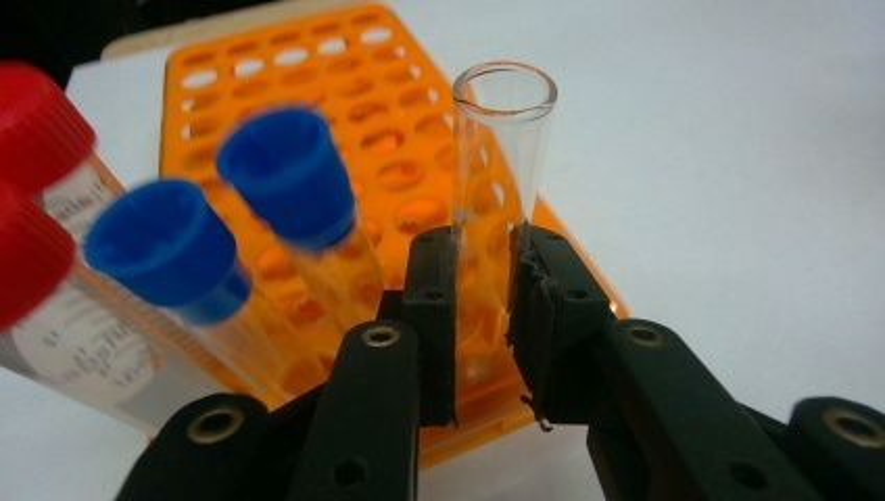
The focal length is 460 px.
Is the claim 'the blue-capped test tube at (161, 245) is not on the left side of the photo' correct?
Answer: no
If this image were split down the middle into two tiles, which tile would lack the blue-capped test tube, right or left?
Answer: right
